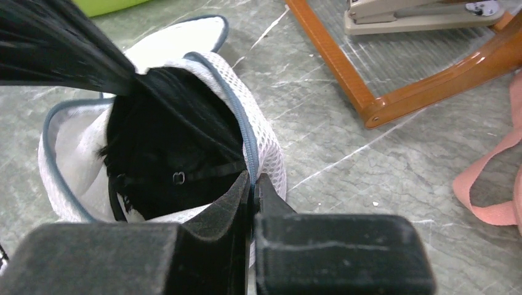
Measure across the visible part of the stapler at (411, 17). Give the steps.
Physical size ~ 15.1 cm
Edge pixels: (345, 17), (501, 17)
Apparent size = 501 - 345 = 156 px
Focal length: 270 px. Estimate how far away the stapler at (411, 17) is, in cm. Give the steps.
Depth = focal length * physical size / apparent size = 270 * 15.1 / 156 = 26.1 cm
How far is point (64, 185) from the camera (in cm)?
15.8
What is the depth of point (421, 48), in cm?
29.2
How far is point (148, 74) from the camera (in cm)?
14.2
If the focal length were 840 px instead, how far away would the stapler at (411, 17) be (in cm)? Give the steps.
Depth = focal length * physical size / apparent size = 840 * 15.1 / 156 = 81.3 cm
